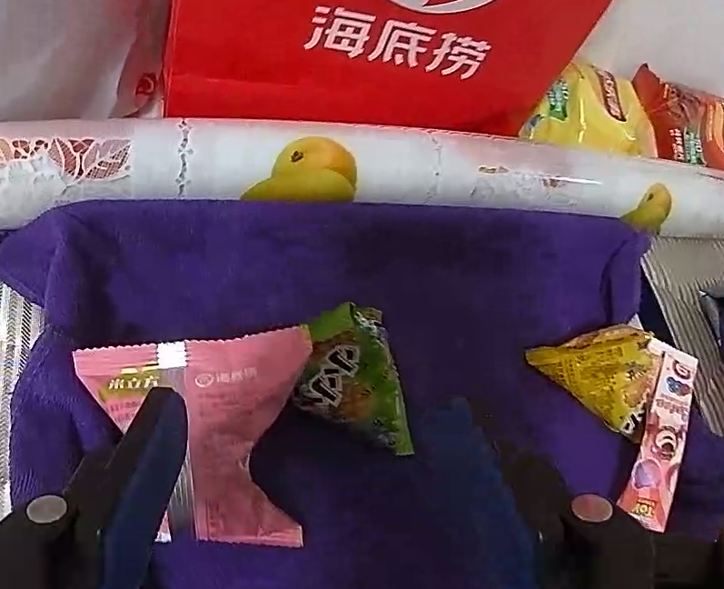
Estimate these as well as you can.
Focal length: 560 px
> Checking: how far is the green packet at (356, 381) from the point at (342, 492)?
approximately 2.1in
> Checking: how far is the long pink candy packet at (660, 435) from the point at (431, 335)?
approximately 5.5in
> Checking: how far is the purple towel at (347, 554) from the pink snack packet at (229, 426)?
approximately 3.5in
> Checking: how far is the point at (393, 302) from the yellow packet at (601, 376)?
approximately 4.7in
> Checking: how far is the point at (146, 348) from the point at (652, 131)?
approximately 17.6in
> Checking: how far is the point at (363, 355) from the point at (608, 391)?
approximately 5.8in
